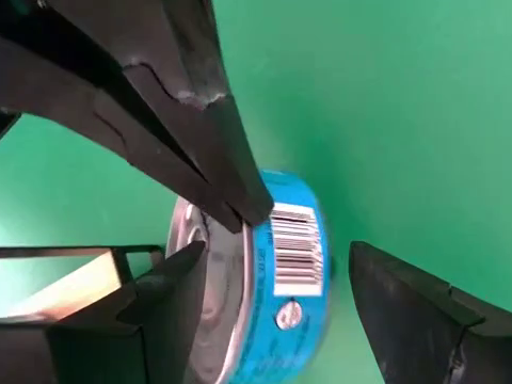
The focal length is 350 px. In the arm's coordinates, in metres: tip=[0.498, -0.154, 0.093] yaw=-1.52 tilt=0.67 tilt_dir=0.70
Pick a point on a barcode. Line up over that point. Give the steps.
Barcode: at (292, 218)
Spot straight below the gripper: (281, 255)
Offset right in the image ≈ 0.003 m
Offset up in the image ≈ 0.012 m
Image right, in the arm's axes = (cos(yaw), sin(yaw)) = (cos(-1.52), sin(-1.52)) = (0.051, -0.999)
Image up, in the arm's axes = (-sin(yaw), cos(yaw)) = (0.999, 0.051)
Move = offset right × image right + offset up × image up = 0.003 × (0.051, -0.999) + 0.012 × (0.999, 0.051) = (0.012, -0.002) m
Target = tip + move = (0.498, -0.154) + (0.012, -0.002) = (0.510, -0.156) m
Distance to move = √(0.012² + (-0.002)²) = 0.012 m
Lined up already (within 0.02 m)? 0.012 < 0.02, so yes
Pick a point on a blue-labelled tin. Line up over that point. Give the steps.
Blue-labelled tin: at (266, 292)
Spot straight below the gripper: (281, 255)
Offset right in the image ≈ -0.004 m
Offset up in the image ≈ -0.011 m
Image right, in the arm's axes = (cos(yaw), sin(yaw)) = (cos(-1.52), sin(-1.52)) = (0.051, -0.999)
Image up, in the arm's axes = (-sin(yaw), cos(yaw)) = (0.999, 0.051)
Move = offset right × image right + offset up × image up = -0.004 × (0.051, -0.999) + (-0.011) × (0.999, 0.051) = (-0.011, 0.003) m
Target = tip + move = (0.498, -0.154) + (-0.011, 0.003) = (0.487, -0.151) m
Distance to move = √((-0.011)² + 0.003²) = 0.011 m
Lined up already (within 0.02 m)? 0.011 < 0.02, so yes
